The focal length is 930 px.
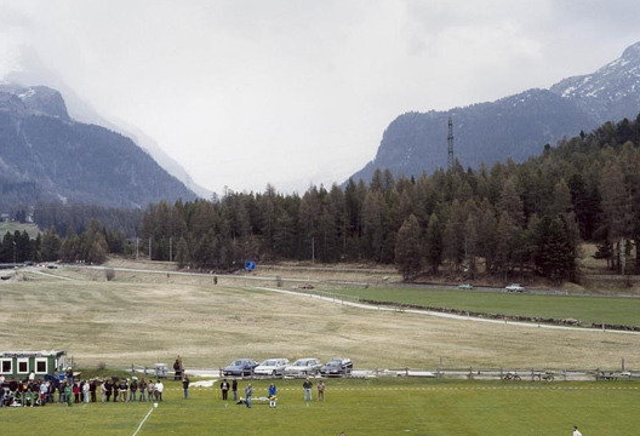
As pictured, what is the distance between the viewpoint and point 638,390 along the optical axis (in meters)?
75.2

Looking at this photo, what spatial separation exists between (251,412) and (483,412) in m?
15.6

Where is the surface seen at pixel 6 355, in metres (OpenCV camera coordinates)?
(-25.27, 11.12, 72.28)

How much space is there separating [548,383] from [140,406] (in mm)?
35185

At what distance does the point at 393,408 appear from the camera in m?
65.0

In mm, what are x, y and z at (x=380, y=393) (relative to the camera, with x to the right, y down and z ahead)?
(4622, 13733, 72953)

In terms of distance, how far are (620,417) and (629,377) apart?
21.0 metres

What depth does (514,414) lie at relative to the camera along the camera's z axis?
63.1 meters

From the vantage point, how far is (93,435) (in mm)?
53712

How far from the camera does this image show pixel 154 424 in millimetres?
57469

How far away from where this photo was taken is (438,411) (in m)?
64.0

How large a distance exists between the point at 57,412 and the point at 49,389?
451 centimetres

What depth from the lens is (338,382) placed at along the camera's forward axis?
79.4 m

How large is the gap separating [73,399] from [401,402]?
24.2 m

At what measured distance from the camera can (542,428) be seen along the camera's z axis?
192 feet

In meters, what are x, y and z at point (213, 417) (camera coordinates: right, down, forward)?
(-7.00, 13.22, 60.49)

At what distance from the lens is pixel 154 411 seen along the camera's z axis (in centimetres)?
6285
